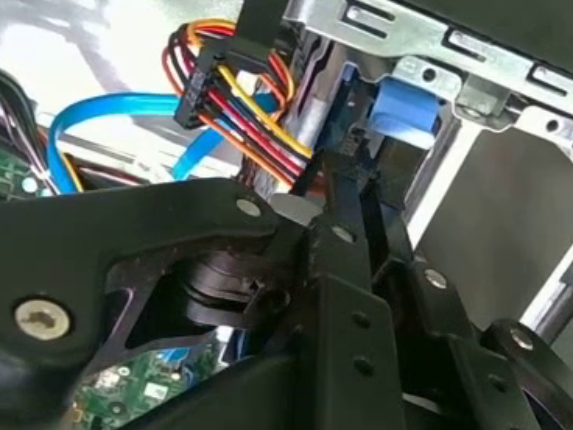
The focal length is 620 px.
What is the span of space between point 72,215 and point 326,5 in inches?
2.93

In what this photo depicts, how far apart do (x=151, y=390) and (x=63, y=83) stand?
0.194 metres

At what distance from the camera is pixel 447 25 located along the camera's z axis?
0.134m

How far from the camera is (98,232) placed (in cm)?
8.7

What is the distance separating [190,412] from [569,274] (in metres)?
0.131

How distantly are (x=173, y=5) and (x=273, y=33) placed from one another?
0.178m

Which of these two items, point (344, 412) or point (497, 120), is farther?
point (497, 120)

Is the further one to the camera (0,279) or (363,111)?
(363,111)

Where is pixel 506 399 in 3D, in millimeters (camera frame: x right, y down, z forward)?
(32, 27, 88)

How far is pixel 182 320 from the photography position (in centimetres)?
10.8

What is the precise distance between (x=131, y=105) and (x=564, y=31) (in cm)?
12.4

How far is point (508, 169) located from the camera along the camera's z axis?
25.2 cm

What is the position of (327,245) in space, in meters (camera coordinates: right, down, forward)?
(0.008, 0.006, 0.114)

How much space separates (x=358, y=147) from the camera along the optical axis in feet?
0.540

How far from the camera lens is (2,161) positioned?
314mm

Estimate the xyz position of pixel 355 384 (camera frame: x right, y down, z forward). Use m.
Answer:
(0.009, 0.021, 0.077)

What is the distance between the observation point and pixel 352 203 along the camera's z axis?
0.137 m

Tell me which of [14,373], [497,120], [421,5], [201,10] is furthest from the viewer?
[201,10]

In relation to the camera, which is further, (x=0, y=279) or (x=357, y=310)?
(x=357, y=310)

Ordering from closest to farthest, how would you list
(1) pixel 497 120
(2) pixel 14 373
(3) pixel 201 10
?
(2) pixel 14 373
(1) pixel 497 120
(3) pixel 201 10

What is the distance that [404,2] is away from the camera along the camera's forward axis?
0.428 feet

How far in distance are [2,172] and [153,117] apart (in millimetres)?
81

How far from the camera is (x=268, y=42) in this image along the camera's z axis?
136 millimetres
